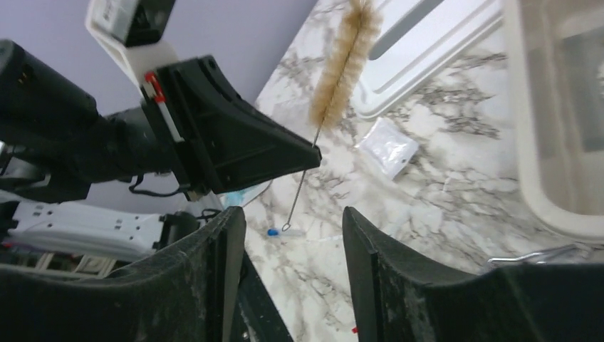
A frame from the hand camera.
What's the camera's distance to the point at <493, 24>?
Options: 0.386 m | 0.662 m
-> 0.386 m
What's the camera's distance to the point at <186, 300>?
Options: 0.047 m | 0.113 m | 0.030 m | 0.072 m
-> 0.072 m
What's the camera's distance to the point at <419, 177>?
Options: 0.396 m | 0.188 m
-> 0.396 m
